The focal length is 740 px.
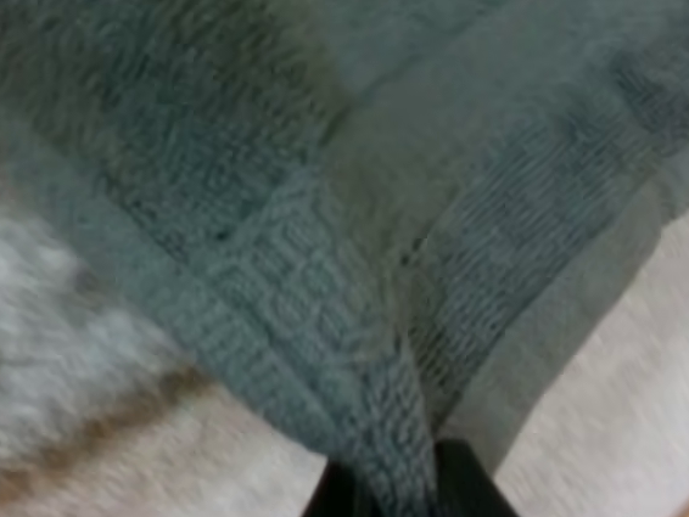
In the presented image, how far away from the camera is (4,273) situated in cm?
14.0

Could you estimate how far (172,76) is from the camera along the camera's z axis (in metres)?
0.099

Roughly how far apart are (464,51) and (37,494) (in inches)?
4.58

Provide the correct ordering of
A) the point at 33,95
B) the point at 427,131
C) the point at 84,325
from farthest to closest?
the point at 84,325, the point at 427,131, the point at 33,95

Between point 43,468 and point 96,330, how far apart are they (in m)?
0.029

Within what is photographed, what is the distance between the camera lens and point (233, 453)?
0.543ft

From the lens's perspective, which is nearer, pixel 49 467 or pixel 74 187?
pixel 74 187

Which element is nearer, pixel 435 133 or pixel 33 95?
pixel 33 95

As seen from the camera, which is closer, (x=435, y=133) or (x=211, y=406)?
(x=435, y=133)

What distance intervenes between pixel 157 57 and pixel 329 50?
2.6 centimetres

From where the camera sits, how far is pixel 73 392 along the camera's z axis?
0.148 metres

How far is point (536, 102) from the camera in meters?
0.137

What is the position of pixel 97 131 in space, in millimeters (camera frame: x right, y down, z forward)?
(-32, -16, 98)

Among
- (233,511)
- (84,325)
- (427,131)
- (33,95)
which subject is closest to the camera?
(33,95)

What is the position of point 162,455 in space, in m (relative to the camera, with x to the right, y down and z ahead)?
(-0.038, 0.042, 0.158)

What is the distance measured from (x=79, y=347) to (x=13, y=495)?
3.1 cm

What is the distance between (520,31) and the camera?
13.5cm

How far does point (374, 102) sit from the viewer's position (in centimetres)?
11.6

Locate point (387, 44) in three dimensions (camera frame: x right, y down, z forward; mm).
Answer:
(7, -34, 117)

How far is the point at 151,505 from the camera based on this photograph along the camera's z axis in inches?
6.23

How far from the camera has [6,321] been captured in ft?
0.462

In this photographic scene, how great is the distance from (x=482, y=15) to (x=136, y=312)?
8.7cm
